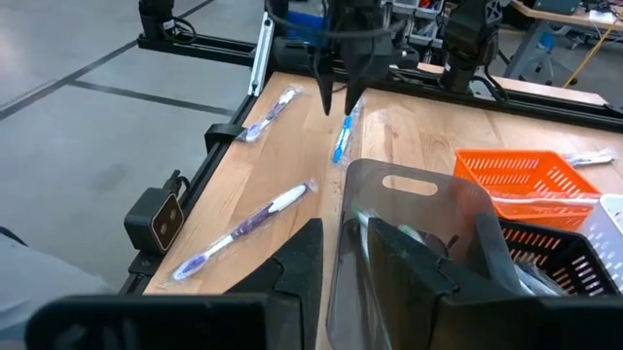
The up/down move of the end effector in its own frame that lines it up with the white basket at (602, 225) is 9 cm down.
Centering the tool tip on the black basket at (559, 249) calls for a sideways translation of 24 cm right.
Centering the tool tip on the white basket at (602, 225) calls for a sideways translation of 27 cm right.
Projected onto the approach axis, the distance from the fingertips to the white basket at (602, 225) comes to 17 cm.
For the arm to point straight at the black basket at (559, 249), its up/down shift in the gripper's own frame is 13 cm down.
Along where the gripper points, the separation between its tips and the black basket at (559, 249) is 18 cm.
